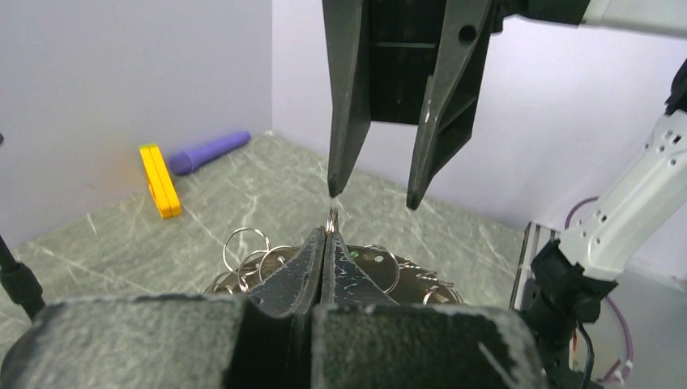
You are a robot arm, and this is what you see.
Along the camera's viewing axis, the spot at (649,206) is 14.2 in out.
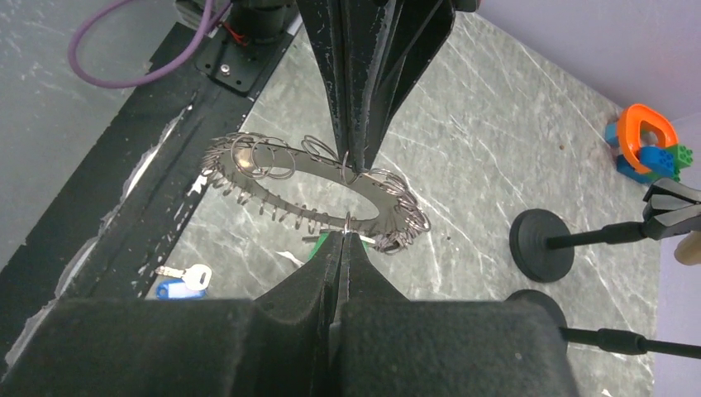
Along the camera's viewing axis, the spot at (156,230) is 14.9 in out.
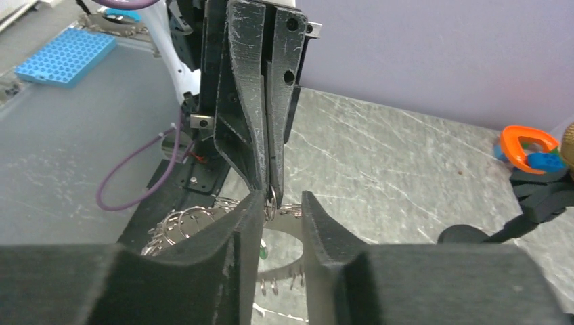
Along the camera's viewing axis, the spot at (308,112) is 26.9 in out.
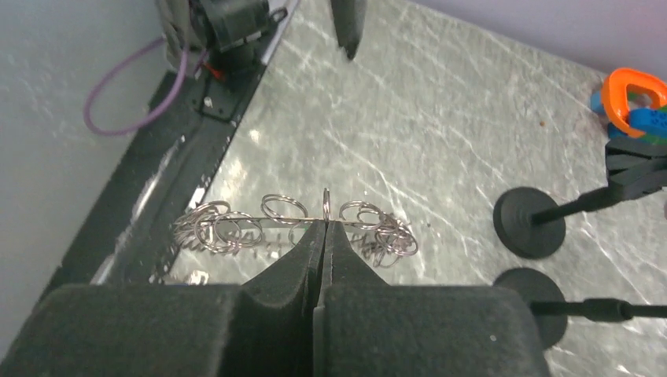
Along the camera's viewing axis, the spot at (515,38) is 26.4 in out.
